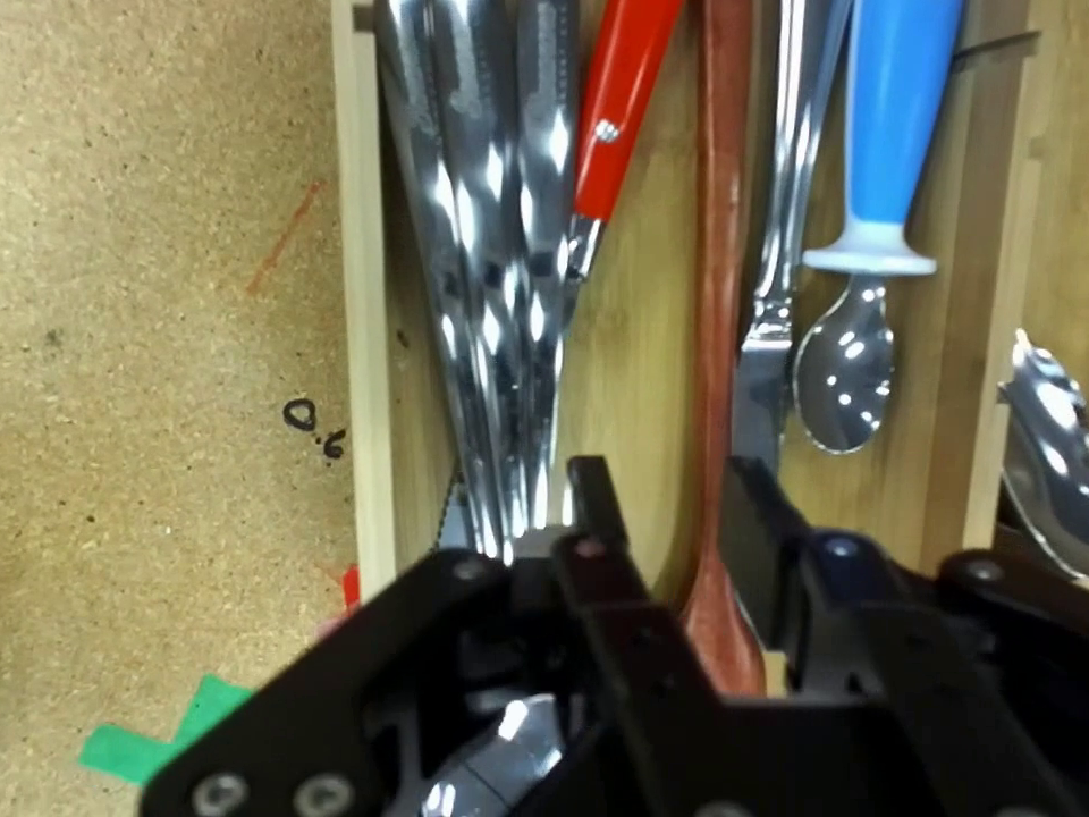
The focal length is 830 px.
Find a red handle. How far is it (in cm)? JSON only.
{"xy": [631, 64], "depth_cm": 18.1}
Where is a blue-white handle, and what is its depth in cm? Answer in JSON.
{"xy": [888, 32], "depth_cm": 17.8}
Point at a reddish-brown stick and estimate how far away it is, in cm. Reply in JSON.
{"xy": [717, 631], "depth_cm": 21.4}
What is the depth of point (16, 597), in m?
0.322
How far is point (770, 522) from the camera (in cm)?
14.5
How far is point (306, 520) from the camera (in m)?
0.332
